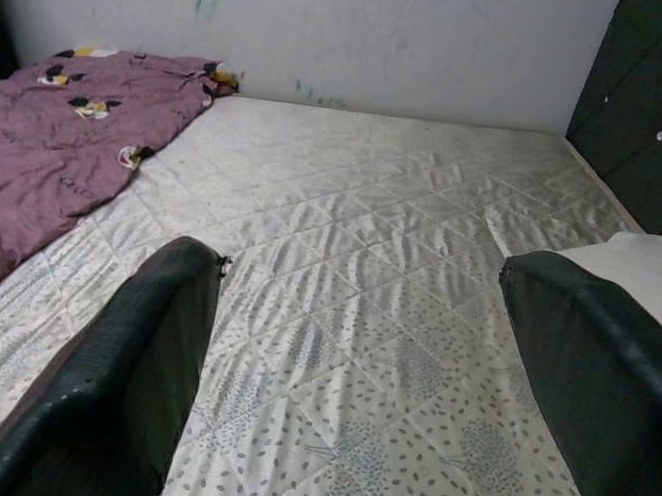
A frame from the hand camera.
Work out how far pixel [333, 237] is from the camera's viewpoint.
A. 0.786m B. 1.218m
A
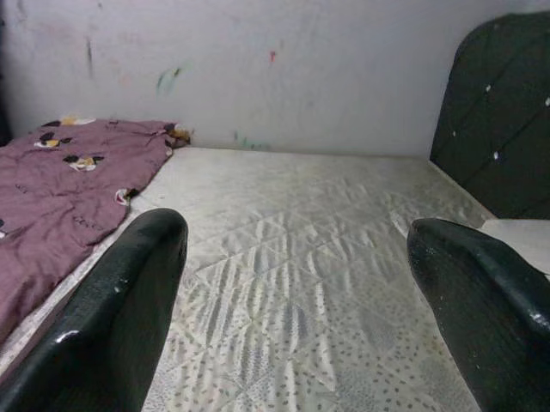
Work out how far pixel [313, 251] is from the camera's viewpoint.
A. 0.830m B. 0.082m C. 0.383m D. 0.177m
A
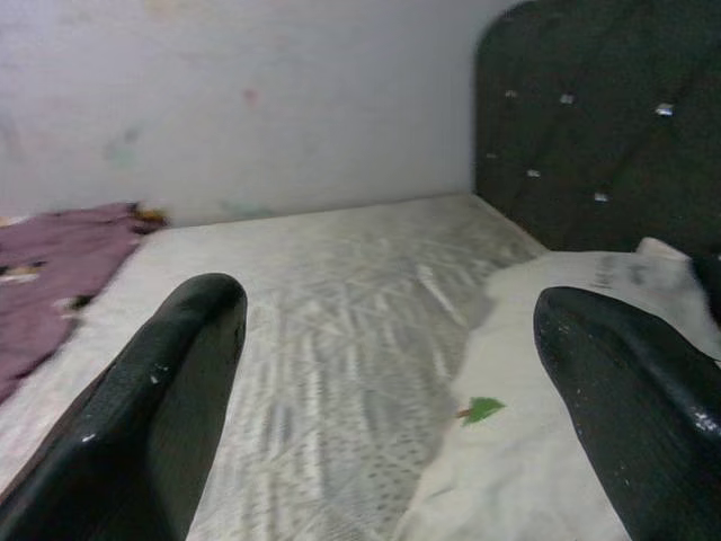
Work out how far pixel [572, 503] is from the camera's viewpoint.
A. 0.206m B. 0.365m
B
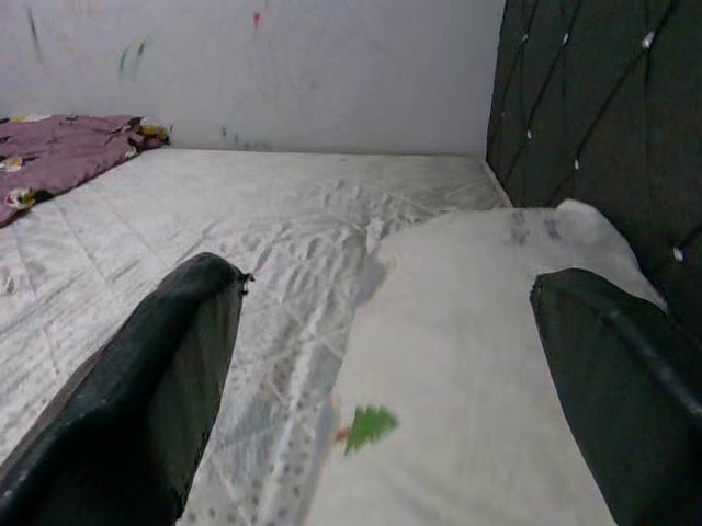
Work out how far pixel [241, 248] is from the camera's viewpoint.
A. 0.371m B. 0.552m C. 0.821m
C
